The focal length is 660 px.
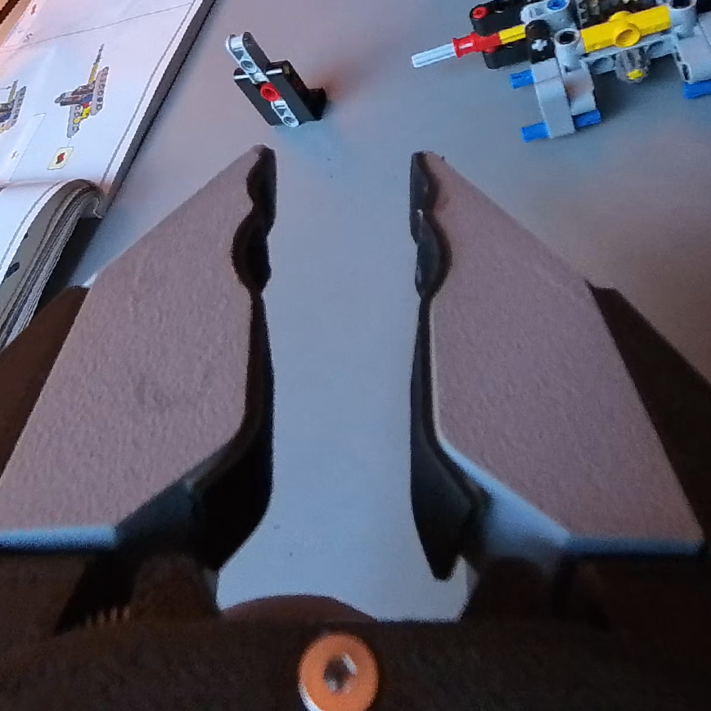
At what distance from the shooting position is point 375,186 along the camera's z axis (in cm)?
22.9

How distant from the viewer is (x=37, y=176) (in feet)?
1.066

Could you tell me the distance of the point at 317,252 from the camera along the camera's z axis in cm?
22.9

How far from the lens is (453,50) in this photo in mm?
215

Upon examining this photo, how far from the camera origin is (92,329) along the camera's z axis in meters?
0.087

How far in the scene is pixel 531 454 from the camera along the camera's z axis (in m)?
0.075

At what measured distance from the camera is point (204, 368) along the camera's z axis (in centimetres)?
8.3

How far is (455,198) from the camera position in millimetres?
110
